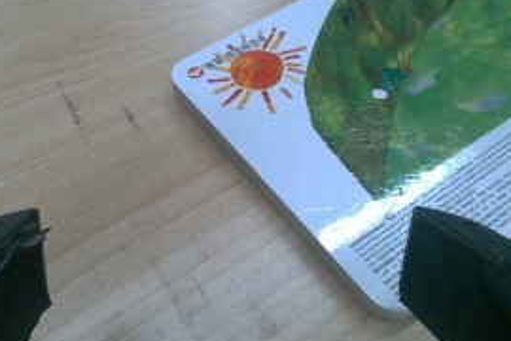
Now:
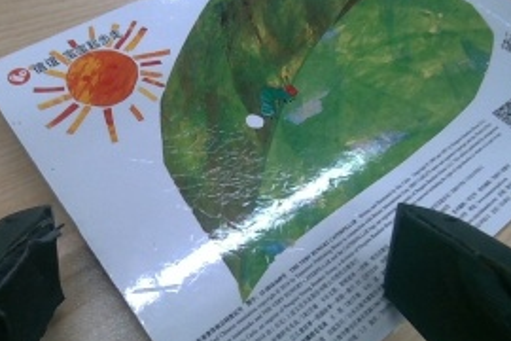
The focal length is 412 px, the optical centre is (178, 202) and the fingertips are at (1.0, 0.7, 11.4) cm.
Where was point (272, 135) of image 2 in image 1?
[395, 103]
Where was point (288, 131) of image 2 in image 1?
[408, 100]
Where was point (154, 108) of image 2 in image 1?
[299, 89]
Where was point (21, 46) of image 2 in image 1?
[193, 51]
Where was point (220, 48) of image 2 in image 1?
[345, 42]
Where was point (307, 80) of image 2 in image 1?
[420, 61]
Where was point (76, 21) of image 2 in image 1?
[230, 31]
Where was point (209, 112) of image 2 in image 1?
[342, 89]
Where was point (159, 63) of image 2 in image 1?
[299, 56]
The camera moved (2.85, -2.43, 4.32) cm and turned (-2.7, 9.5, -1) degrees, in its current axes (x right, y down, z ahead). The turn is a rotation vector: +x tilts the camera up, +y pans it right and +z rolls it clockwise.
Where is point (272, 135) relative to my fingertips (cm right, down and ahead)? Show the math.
Match in image 1: (395, 103)
Lens distortion: small
Corrected for the turn = (395, 103) rotated by (2.7, -9.5, 1) degrees = (318, 93)
Shift in x = 318 − 272 = 46 px
Pixels from centre = 318 − 178 = 140 px
Depth = (focal length × move right − pixels from centre × move ahead) / shift = (412 × 2.85 − 140 × 4.32) / 46 = (1174.2 − 604.8) / 46 = 569.4 / 46 = 12.4 cm
Right of the camera = (x − centre x) × depth / focal length = (272 − 178) × 12.4 / 412 = 2.8 cm
Down from the camera = (y − centre y) × depth / focal length = (135 − 202) × 12.4 / 412 = -2.0 cm
Offset = (right, down, depth) − fingertips = (2.8, -2.0, 12.4) − (1.0, 0.7, 11.4) = (1.8, -2.7, 1.0) cm
Would closing now pinch that exact spot? no
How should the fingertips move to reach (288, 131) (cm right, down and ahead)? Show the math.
Match in image 1: (408, 100)
Lens distortion: small
Corrected for the turn = (408, 100) rotated by (2.7, -9.5, 1) degrees = (329, 91)
Shift in x = 329 − 288 = 41 px
Pixels from centre = 329 − 178 = 151 px
Depth = (focal length × move right − pixels from centre × move ahead) / shift = (412 × 2.85 − 151 × 4.32) / 41 = (1174.2 − 652.32) / 41 = 521.88 / 41 = 12.7 cm
Right of the camera = (x − centre x) × depth / focal length = (288 − 178) × 12.7 / 412 = 3.4 cm
Down from the camera = (y − centre y) × depth / focal length = (131 − 202) × 12.7 / 412 = -2.2 cm
Offset = (right, down, depth) − fingertips = (3.4, -2.2, 12.7) − (1.0, 0.7, 11.4) = (2.4, -2.9, 1.3) cm
Would closing now pinch that exact spot? no
